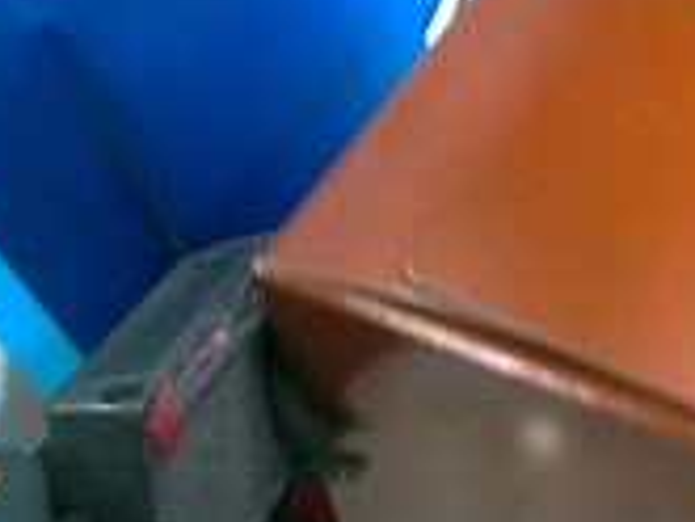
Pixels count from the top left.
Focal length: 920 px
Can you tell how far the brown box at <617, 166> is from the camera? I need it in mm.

79 millimeters

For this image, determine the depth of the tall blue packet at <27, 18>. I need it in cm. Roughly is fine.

8 centimeters

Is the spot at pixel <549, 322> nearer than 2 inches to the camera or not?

No

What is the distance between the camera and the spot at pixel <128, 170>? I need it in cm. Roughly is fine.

10 centimeters

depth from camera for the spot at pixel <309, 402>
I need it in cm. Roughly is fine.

9 centimeters

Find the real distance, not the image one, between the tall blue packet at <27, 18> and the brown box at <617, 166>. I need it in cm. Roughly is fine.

5 centimeters

